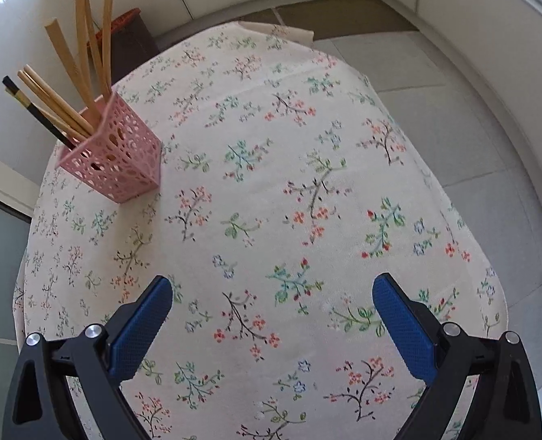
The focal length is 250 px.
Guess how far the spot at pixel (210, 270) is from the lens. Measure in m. Roughly 0.210 metres.
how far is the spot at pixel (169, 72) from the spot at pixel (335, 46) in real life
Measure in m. Roughly 0.586 metres.
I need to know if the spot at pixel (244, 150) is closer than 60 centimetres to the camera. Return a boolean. True
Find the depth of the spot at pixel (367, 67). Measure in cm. Roughly 58.3 centimetres.
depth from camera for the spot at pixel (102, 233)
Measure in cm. Roughly 25.8 centimetres.
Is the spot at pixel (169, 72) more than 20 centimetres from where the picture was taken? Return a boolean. True
